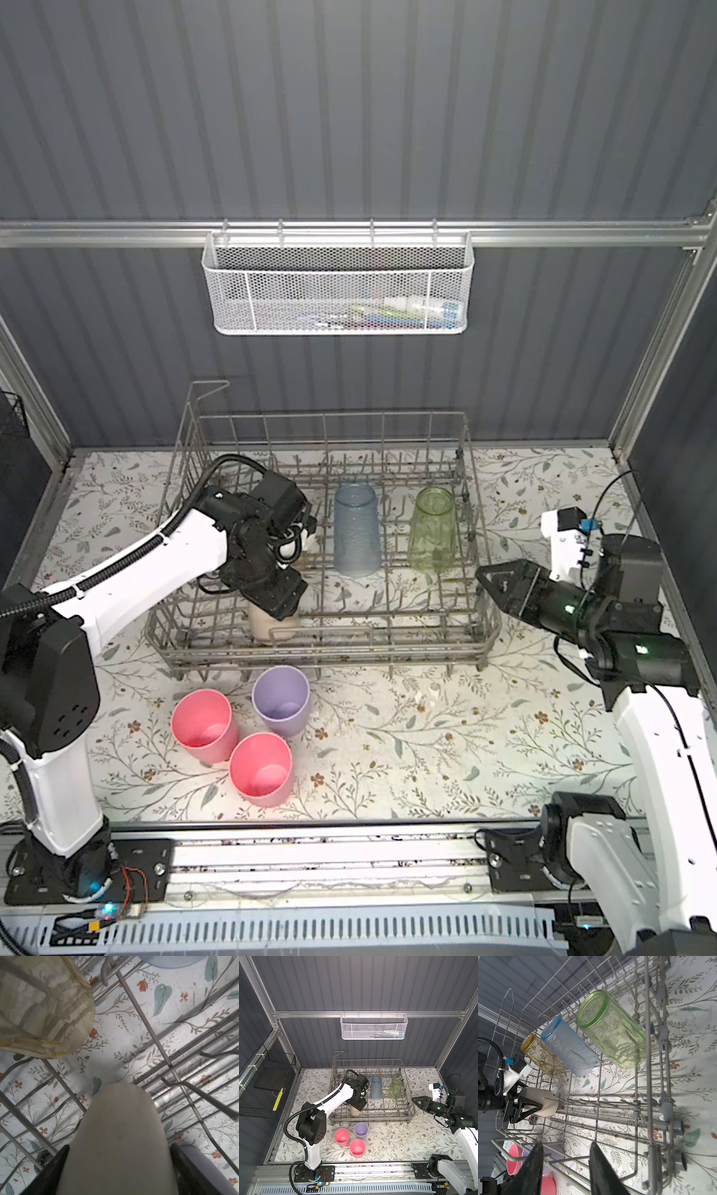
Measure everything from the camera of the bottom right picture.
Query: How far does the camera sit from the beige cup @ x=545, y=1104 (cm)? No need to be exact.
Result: About 35 cm from the camera.
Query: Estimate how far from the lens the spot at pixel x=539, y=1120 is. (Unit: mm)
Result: That's 502 mm.
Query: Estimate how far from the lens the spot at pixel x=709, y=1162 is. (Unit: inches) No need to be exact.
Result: About 9 in.
